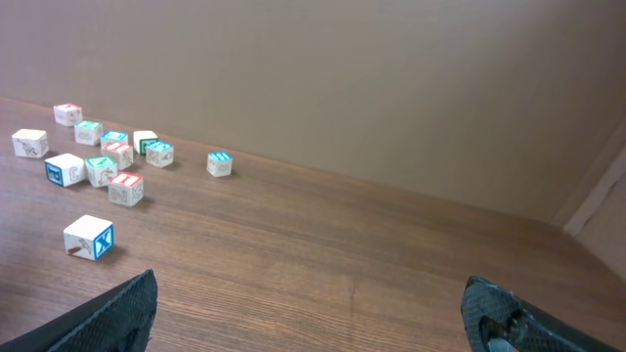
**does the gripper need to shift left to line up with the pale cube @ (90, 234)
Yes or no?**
Yes.

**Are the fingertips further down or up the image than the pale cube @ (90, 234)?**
The fingertips are further down in the image.

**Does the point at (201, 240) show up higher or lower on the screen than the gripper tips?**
In the photo, the point at (201, 240) appears higher than the gripper tips.

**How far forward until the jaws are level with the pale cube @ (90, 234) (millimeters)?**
Looking down the gripper's axis, the fingertips are behind the pale cube @ (90, 234) by 180 mm.

